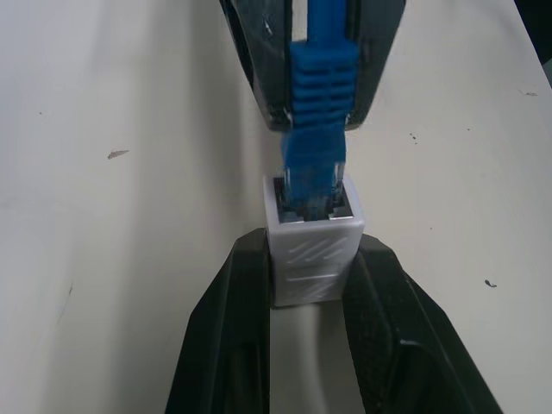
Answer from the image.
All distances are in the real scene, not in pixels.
- Kindly provide the distance between the spot at pixel (159, 145) and the spot at pixel (206, 182).
- 23 millimeters
- What distance is the spot at pixel (541, 115) from the camera at?
- 132 millimeters
- Find the distance between the spot at pixel (66, 242) and the camera.
- 102 millimeters
- Which sits closer to the camera, the spot at pixel (202, 216) or the spot at pixel (147, 89), in this frame?
- the spot at pixel (202, 216)
- From the camera, how far is the spot at pixel (206, 182)?
- 113 millimeters
